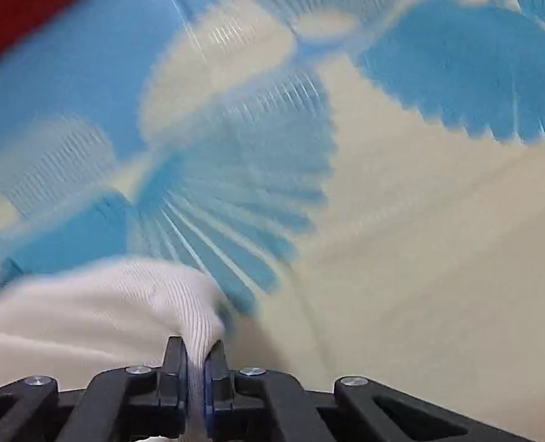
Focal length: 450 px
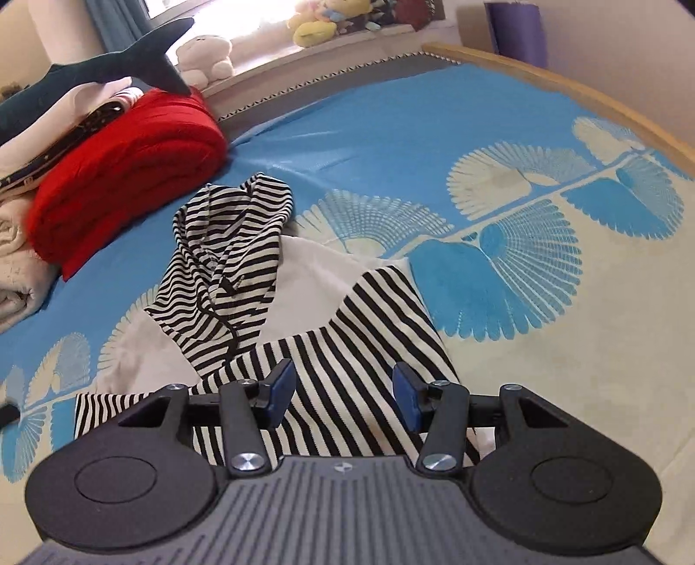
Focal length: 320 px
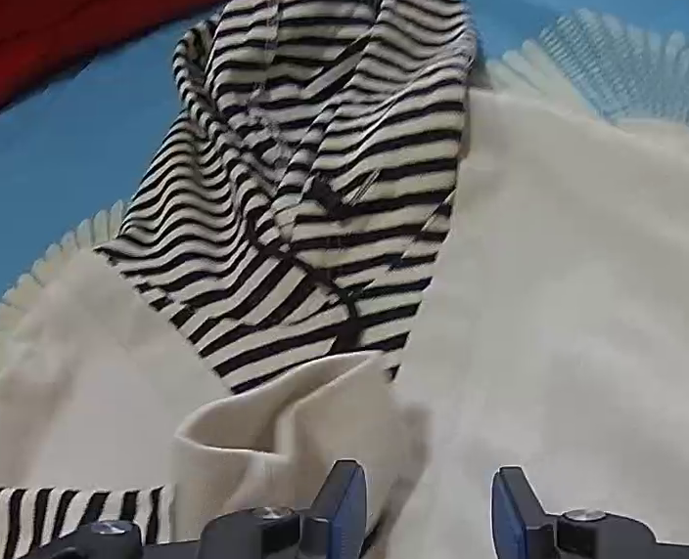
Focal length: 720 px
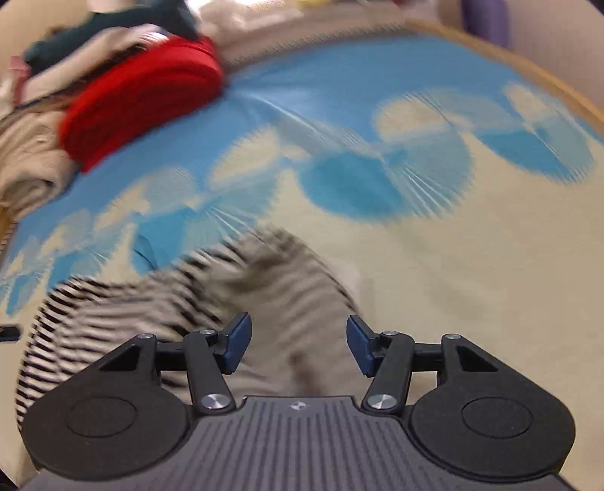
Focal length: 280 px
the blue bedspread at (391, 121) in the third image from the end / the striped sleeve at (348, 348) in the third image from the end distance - 53.5 cm
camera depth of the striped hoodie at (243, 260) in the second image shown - 40.6 cm
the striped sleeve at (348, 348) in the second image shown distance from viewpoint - 31.3 cm
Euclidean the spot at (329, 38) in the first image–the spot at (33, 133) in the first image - 30.8 cm
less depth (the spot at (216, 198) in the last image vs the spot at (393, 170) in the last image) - the spot at (393, 170) in the last image
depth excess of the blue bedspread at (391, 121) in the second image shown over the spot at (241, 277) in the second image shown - 23.8 cm
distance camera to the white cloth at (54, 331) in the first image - 17.3 cm
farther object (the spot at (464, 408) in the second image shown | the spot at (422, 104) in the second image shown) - the spot at (422, 104) in the second image shown
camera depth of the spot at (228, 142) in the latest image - 53.9 cm
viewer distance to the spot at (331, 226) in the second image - 45.8 cm
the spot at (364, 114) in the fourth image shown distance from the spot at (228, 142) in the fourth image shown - 27.7 cm
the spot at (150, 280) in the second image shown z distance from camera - 51.9 cm
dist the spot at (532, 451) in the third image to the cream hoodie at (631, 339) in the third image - 6.2 cm
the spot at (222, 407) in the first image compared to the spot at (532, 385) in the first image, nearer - the spot at (222, 407) in the first image
